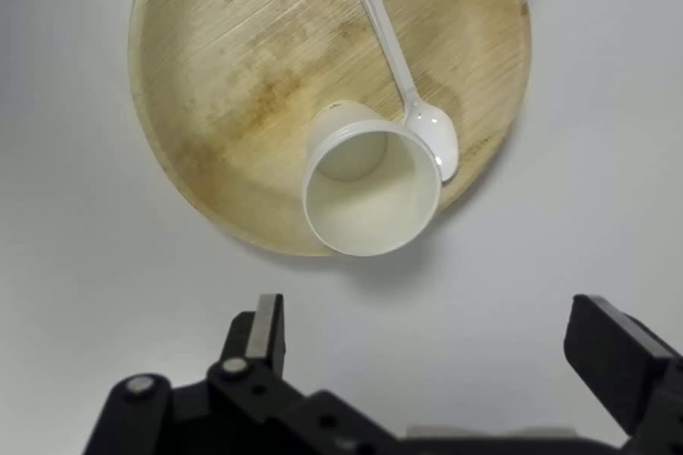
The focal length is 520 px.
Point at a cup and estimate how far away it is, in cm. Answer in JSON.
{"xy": [370, 191], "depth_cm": 38.0}
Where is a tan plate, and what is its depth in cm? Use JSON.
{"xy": [254, 49], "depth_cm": 34.1}
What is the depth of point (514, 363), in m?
0.52
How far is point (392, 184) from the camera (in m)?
0.37
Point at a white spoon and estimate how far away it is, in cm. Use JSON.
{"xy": [428, 121], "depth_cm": 35.7}
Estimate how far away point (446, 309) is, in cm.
48.0
